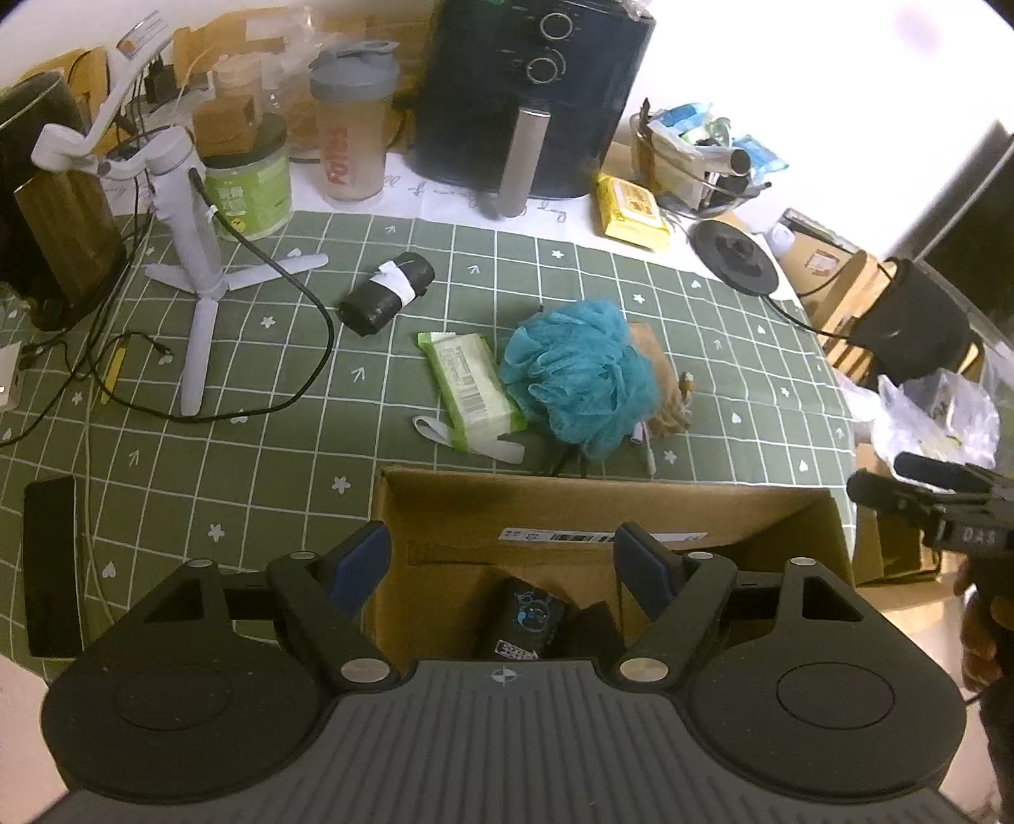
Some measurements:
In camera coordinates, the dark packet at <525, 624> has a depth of 30 centimetres.
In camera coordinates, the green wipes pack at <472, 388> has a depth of 39 centimetres.
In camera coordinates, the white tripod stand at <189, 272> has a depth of 33 centimetres.
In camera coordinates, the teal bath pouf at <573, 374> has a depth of 34 centimetres.
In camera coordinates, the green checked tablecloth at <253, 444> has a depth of 35 centimetres.
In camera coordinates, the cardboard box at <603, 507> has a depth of 23 centimetres.
